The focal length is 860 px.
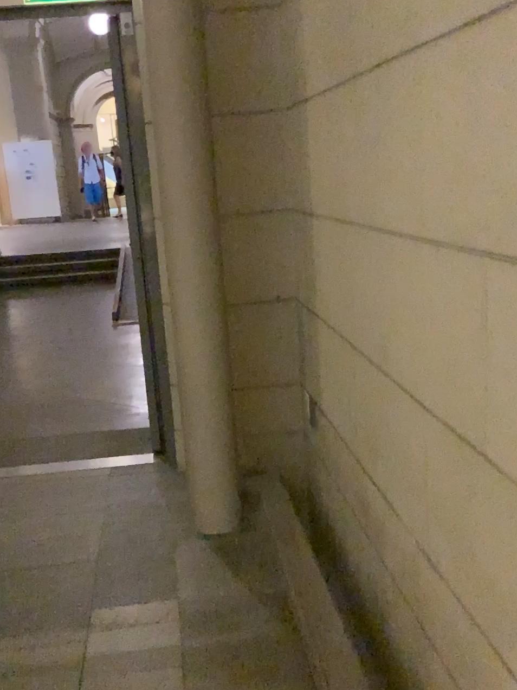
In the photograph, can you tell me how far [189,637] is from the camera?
8.83 feet

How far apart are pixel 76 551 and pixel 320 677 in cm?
133

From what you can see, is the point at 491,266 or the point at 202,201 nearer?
the point at 491,266

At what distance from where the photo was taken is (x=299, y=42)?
10.3ft

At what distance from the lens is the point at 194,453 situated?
3352 millimetres

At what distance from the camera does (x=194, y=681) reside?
96.2 inches

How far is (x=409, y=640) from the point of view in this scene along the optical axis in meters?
2.42

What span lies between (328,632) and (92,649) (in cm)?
74

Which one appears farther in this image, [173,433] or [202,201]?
[173,433]

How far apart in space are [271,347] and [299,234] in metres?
0.59

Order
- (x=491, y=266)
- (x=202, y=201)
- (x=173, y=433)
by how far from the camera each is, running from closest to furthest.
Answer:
(x=491, y=266), (x=202, y=201), (x=173, y=433)

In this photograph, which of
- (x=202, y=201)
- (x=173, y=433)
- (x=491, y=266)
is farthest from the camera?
(x=173, y=433)

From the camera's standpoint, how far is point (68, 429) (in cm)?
478

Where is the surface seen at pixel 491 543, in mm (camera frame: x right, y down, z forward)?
(460, 392, 1695)

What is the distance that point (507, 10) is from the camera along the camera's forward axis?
4.65ft

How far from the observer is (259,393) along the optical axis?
13.0ft

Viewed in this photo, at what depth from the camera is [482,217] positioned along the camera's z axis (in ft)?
5.25

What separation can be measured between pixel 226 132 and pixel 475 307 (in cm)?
233

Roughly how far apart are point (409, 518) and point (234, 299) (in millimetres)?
1812

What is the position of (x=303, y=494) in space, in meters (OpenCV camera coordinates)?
(0.21, 0.69, 3.95)

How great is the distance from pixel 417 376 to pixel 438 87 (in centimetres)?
68

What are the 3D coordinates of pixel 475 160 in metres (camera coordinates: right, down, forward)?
(0.40, -0.34, 1.61)
